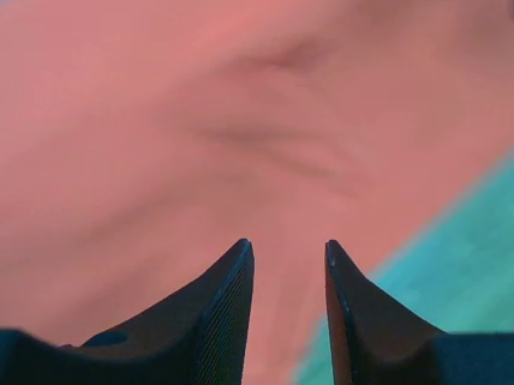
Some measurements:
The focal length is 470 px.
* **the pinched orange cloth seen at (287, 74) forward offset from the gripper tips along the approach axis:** 0.111 m
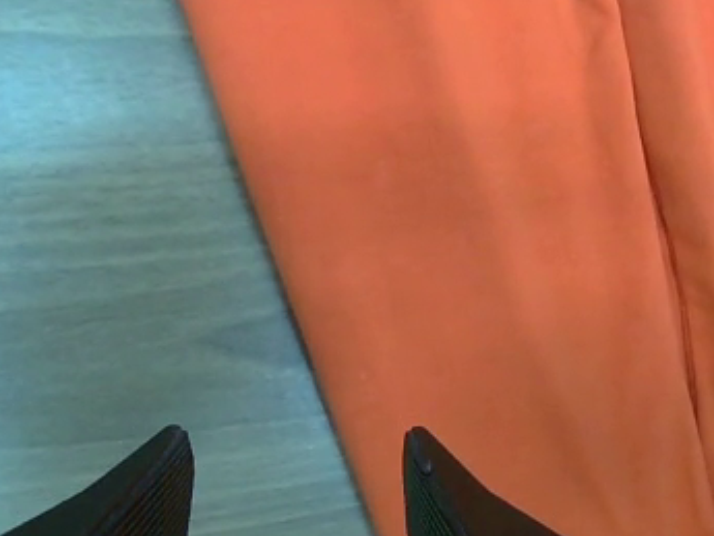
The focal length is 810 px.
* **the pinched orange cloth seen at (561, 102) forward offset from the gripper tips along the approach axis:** 0.118 m
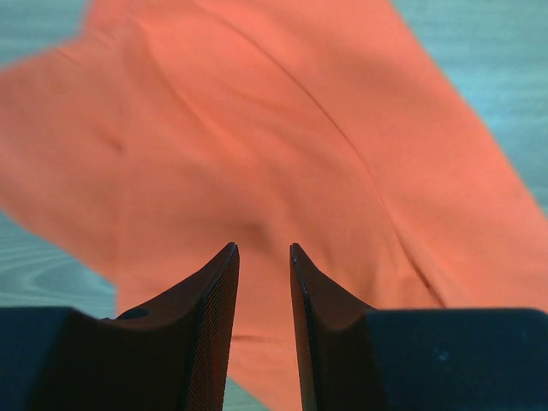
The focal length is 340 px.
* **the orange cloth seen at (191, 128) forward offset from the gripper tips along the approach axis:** 0.056 m
